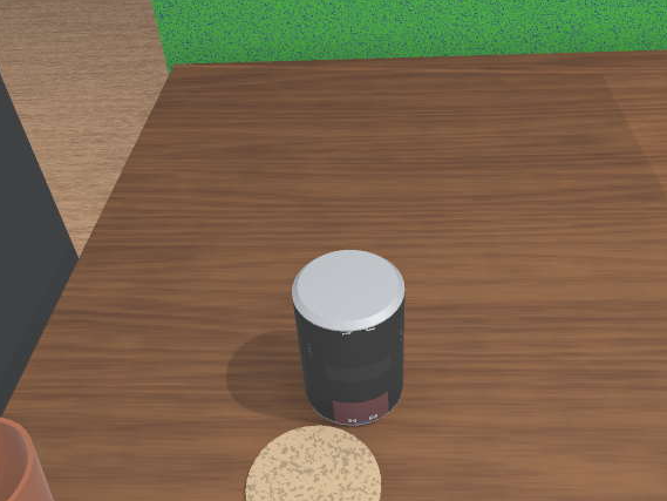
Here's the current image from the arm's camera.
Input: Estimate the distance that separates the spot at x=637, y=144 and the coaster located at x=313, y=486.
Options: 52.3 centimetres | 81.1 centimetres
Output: 52.3 centimetres
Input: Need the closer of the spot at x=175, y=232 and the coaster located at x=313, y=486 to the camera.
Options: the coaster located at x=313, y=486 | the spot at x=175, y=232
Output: the coaster located at x=313, y=486
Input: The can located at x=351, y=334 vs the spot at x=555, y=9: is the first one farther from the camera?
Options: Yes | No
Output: No
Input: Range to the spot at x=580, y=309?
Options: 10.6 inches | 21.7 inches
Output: 21.7 inches
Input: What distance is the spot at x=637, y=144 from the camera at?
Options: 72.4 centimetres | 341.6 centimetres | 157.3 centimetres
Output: 72.4 centimetres
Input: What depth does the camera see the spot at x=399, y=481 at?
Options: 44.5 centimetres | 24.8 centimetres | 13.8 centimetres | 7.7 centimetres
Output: 44.5 centimetres
